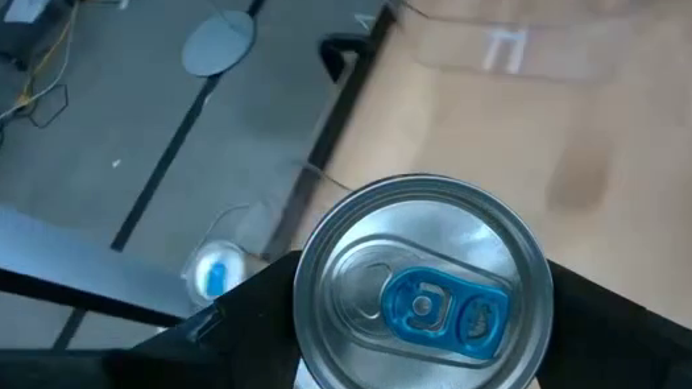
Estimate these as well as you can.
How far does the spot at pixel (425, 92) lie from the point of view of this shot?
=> 0.501 metres
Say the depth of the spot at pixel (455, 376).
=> 0.081 metres
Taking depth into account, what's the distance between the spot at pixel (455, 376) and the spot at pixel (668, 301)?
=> 0.352 metres
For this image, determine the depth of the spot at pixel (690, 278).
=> 0.335 metres
